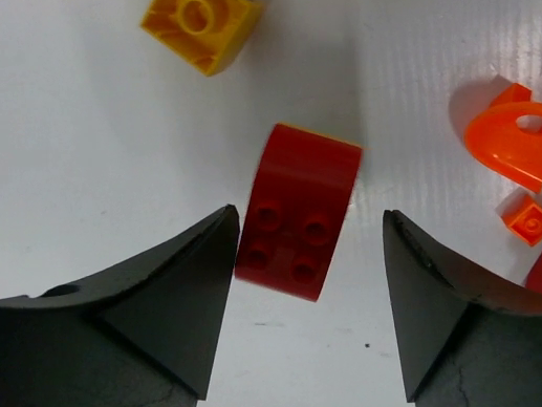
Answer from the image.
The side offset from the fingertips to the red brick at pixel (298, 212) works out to 3mm to the left.
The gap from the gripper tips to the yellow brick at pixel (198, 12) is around 88mm.
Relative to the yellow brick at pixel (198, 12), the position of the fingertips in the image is lower.
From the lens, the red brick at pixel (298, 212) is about 133mm away.
